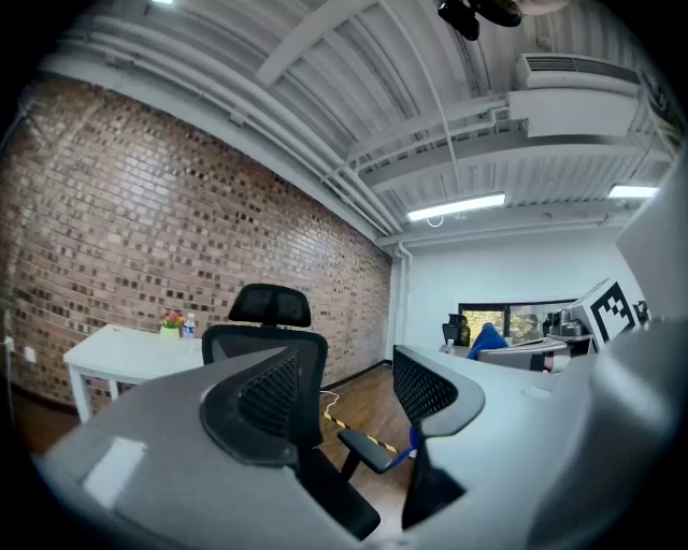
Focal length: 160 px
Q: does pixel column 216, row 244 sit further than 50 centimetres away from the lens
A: yep
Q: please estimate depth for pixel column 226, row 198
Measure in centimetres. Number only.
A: 110.7
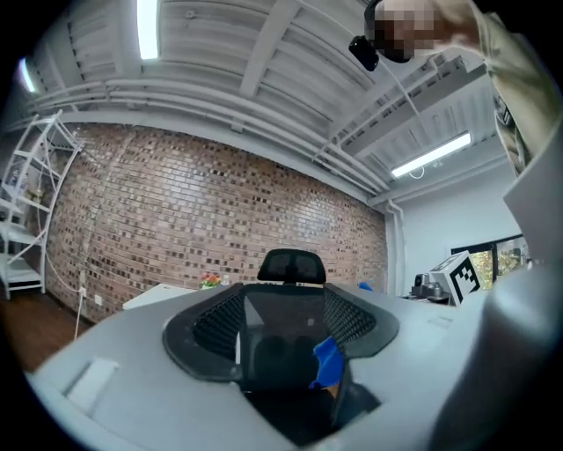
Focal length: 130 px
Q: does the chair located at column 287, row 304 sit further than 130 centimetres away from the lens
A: nope
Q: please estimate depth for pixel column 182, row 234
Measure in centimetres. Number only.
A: 105.3
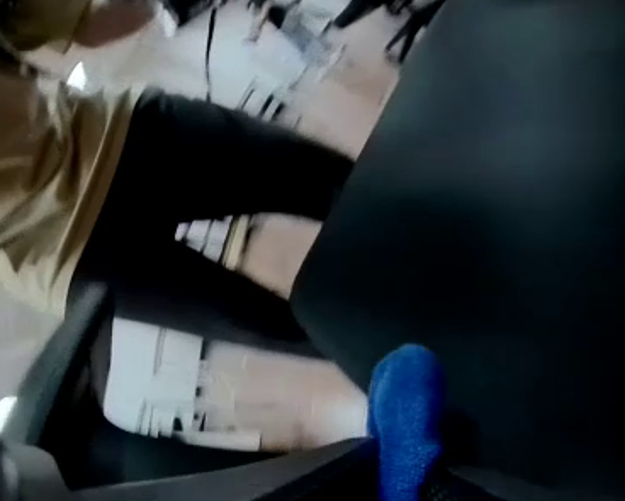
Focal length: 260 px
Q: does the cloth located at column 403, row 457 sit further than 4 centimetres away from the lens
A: yep
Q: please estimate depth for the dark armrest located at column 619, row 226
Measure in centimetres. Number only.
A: 6.7
